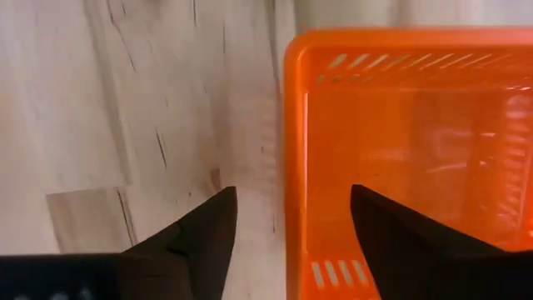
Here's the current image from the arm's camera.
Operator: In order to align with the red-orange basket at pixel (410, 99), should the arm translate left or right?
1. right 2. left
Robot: 1.
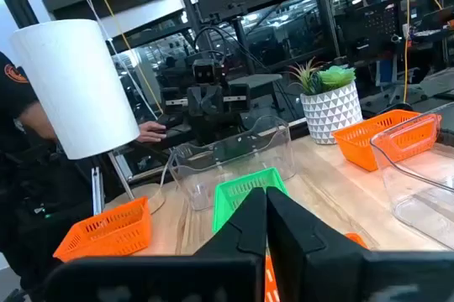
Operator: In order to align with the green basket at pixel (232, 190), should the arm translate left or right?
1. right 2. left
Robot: 2.
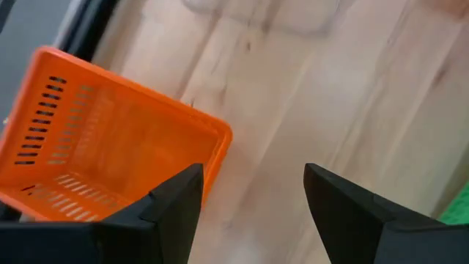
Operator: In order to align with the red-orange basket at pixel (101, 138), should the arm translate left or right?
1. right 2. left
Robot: 2.
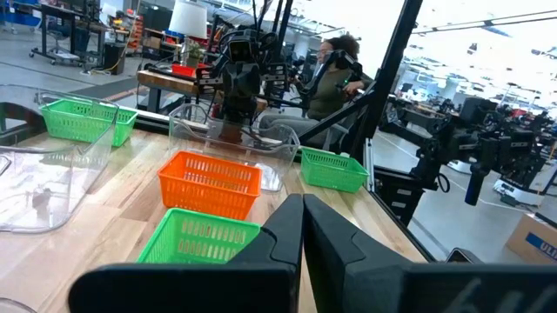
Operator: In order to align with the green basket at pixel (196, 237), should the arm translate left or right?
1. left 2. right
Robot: 1.
